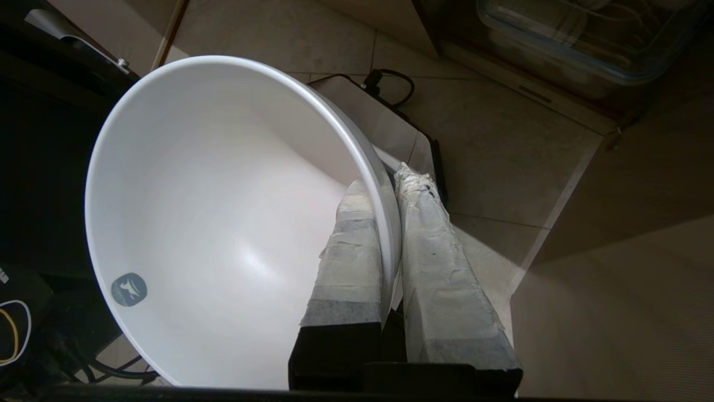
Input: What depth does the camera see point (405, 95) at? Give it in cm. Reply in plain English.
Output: The camera sees point (405, 95) at a depth of 92.3 cm.
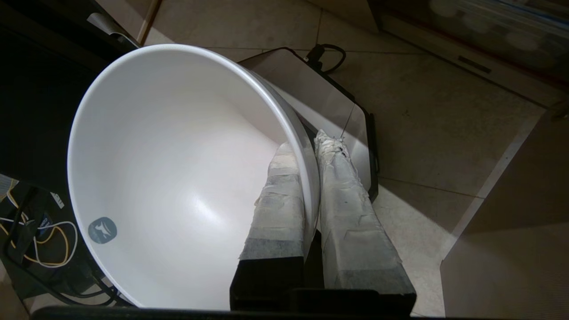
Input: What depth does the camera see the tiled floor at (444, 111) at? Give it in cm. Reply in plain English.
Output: The camera sees the tiled floor at (444, 111) at a depth of 70.2 cm.
